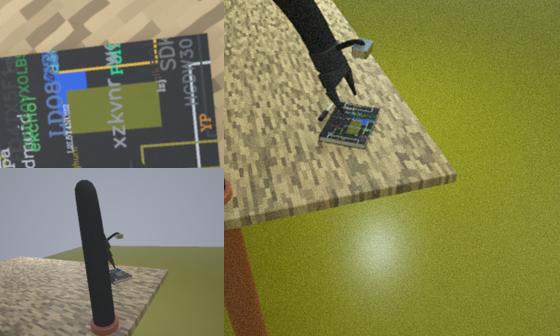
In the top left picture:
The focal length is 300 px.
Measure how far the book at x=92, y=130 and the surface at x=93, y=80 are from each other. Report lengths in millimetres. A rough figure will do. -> Approx. 34 millimeters.
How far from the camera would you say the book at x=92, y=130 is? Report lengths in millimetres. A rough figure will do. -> Approx. 202 millimeters.
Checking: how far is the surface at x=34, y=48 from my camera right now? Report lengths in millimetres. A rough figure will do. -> Approx. 218 millimeters.
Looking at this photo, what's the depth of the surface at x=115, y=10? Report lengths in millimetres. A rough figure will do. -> Approx. 219 millimeters.
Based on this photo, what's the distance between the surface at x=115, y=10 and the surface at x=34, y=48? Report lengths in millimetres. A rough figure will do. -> Approx. 65 millimeters.
